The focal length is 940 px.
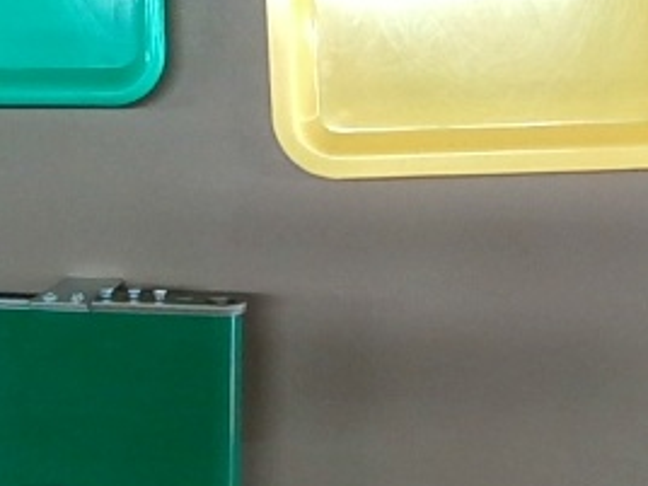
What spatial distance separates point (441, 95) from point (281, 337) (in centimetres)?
17.6

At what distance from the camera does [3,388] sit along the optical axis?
0.53 m

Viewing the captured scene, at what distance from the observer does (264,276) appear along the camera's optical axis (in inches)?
22.67

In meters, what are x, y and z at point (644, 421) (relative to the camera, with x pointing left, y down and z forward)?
(-0.198, 0.111, 0.571)

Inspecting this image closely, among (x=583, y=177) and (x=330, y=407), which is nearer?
(x=583, y=177)

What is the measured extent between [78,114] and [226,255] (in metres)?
0.12

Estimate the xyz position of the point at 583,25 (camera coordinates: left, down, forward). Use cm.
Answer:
(-15.3, -12.8, 53.1)

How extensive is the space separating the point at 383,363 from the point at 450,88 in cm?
17.3

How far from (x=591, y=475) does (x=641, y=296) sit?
0.385 feet

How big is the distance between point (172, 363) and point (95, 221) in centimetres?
11.2

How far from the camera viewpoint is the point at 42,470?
0.54 meters

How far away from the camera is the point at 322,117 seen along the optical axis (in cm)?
55.3

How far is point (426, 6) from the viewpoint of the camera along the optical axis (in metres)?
0.54

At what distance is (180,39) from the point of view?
1.818 feet

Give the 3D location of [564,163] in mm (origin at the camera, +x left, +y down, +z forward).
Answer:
(-138, -46, 523)

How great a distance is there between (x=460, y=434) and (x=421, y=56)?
23.2 centimetres

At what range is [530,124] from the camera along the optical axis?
21.39 inches

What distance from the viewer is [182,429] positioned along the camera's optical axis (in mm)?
528

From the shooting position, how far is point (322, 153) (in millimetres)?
533
